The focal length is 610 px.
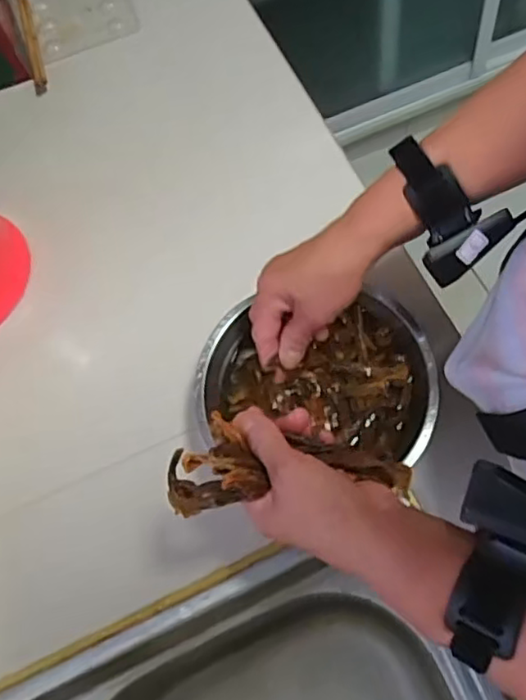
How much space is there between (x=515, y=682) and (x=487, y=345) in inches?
8.43

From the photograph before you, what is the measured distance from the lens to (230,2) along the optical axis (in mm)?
769

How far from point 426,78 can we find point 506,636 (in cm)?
132.5

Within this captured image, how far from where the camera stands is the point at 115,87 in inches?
29.54

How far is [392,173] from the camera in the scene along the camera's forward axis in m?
0.421

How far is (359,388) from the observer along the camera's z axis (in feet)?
1.719

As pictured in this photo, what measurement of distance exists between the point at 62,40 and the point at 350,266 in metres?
0.567

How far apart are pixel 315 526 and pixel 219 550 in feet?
0.551

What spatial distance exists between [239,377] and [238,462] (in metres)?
0.137

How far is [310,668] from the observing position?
62.5 cm

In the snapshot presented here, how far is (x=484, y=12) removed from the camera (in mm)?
1212

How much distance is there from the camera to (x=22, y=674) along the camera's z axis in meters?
0.520

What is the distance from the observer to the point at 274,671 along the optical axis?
24.77 inches

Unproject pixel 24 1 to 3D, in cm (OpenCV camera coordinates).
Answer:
(-31.8, -47.6, 79.0)

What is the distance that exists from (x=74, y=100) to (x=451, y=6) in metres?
0.941

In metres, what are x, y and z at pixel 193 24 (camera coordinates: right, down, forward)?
(-0.090, -0.438, 0.763)

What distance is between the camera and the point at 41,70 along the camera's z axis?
0.749 m

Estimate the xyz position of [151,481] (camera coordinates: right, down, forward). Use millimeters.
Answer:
(-91, 104, 566)
